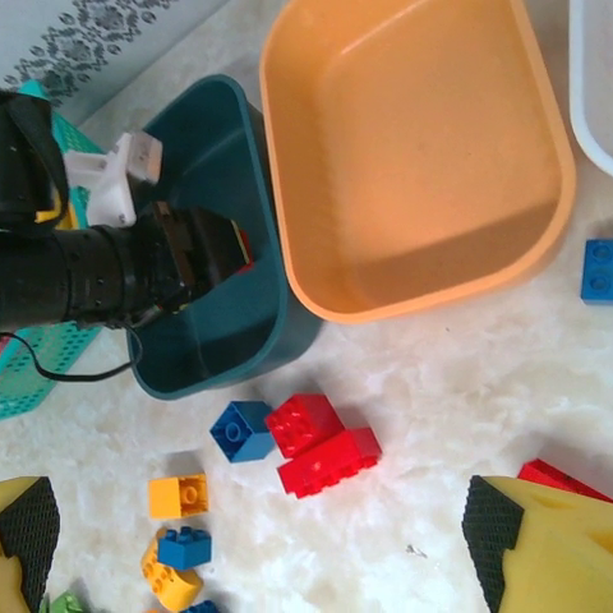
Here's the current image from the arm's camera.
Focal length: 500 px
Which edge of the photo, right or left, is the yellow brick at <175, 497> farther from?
right

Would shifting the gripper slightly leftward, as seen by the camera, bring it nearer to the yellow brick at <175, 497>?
yes

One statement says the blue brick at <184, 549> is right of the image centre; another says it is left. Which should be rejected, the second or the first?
the first

